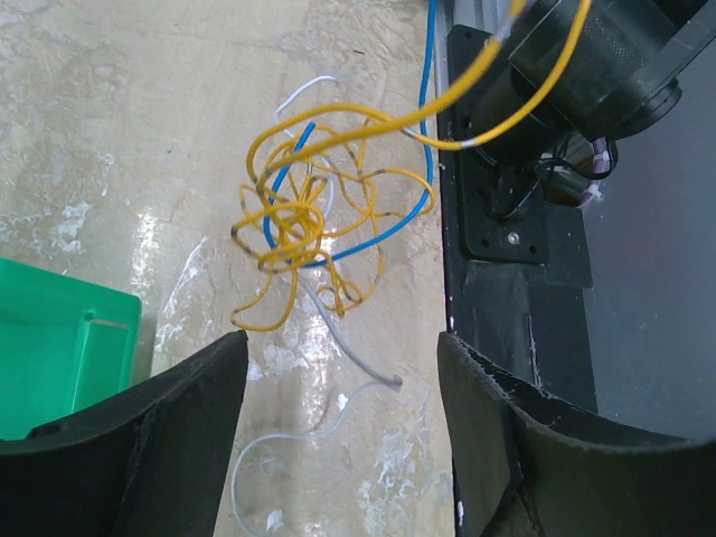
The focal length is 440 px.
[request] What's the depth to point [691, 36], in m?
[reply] Estimated at 0.204 metres.
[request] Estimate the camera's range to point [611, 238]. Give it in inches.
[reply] Roughly 13.8 inches from the viewpoint.
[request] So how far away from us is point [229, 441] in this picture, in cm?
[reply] Somewhere near 12.6 centimetres.
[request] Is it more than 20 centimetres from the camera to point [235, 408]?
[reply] no
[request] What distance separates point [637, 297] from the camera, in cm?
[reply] Point [637, 297] sits about 34.3 centimetres away.
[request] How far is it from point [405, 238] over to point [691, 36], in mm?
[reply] About 181 millimetres, straight-line.
